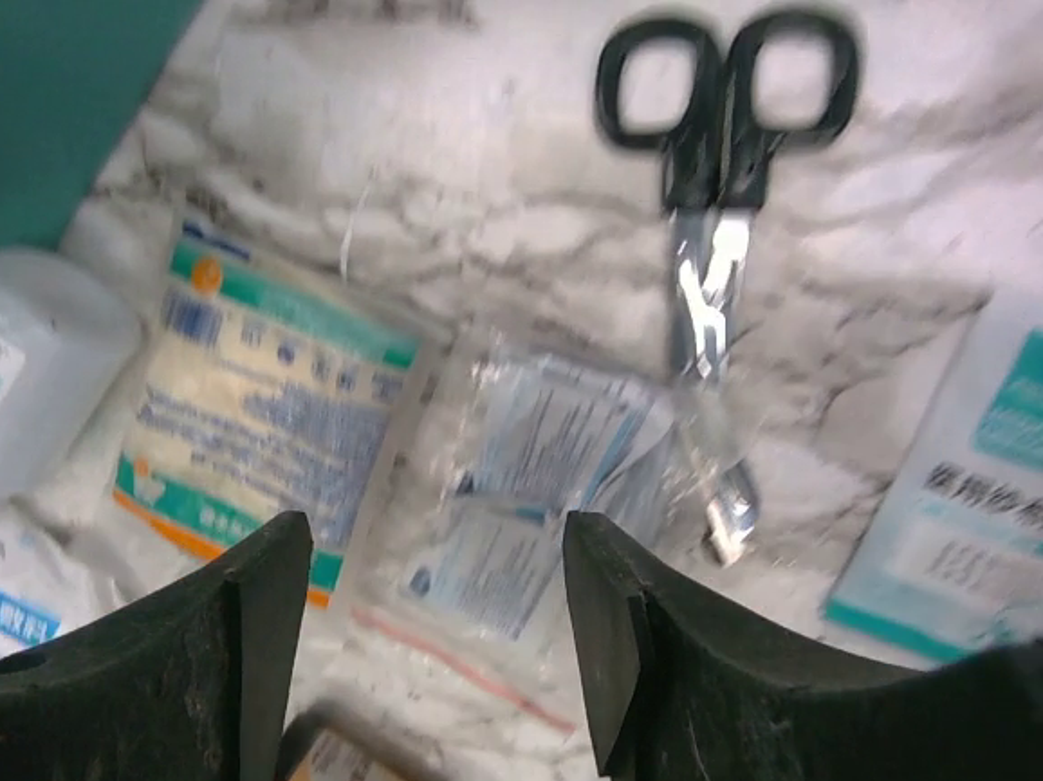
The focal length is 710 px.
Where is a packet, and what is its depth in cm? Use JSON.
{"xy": [287, 379], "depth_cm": 19.9}
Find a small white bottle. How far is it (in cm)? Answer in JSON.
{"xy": [42, 338], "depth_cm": 19.2}
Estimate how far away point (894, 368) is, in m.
0.185
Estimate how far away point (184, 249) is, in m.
0.202
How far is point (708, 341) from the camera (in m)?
0.192
